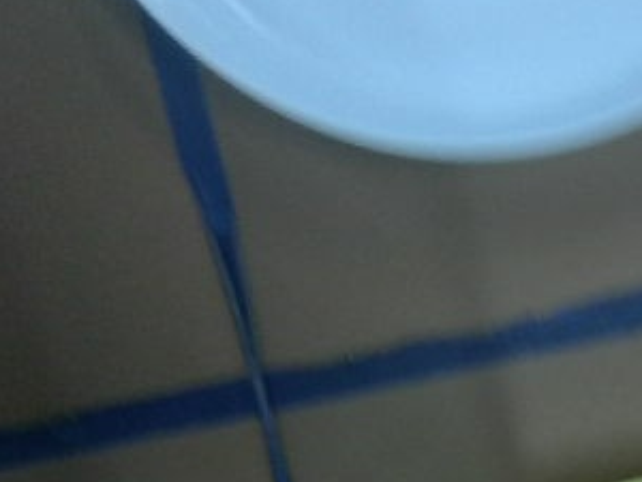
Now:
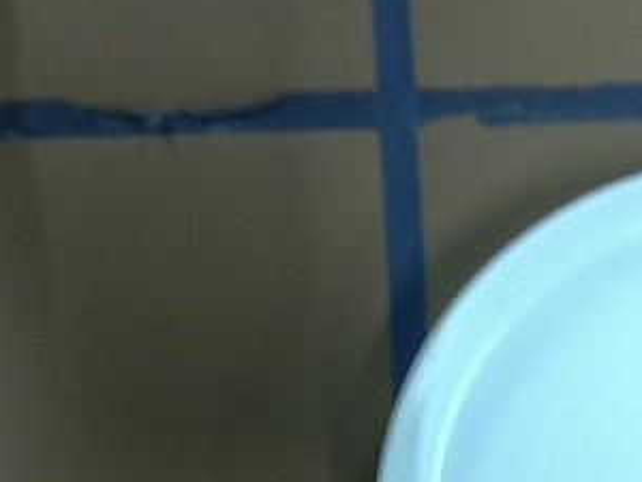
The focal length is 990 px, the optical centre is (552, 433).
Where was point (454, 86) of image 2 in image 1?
out of view
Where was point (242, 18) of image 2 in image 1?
out of view
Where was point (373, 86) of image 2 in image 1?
out of view
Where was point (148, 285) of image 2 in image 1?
out of view
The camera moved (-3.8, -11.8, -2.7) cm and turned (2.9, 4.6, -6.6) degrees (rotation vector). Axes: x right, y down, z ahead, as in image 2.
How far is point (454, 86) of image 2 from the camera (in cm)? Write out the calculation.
Same point in image 1: out of view, so can't triangulate
Estimated depth ≈ 25.1 cm
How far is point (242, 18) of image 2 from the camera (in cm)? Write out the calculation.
Same point in image 1: out of view, so can't triangulate
Estimated depth ≈ 24.6 cm
